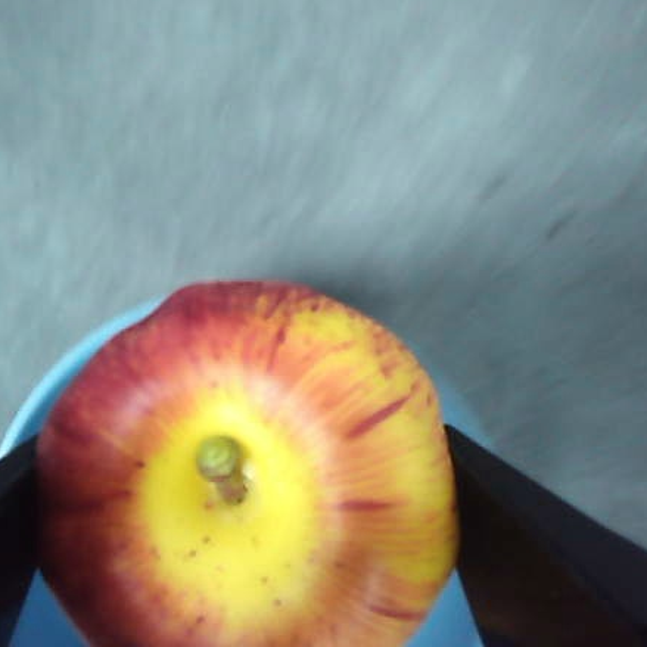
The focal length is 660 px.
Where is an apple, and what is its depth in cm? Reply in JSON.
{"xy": [246, 478], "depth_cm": 9.4}
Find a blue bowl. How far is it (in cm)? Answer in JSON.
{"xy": [43, 625], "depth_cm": 16.1}
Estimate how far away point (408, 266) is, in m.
0.218
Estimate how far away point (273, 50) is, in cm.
23.5
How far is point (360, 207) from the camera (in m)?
0.223
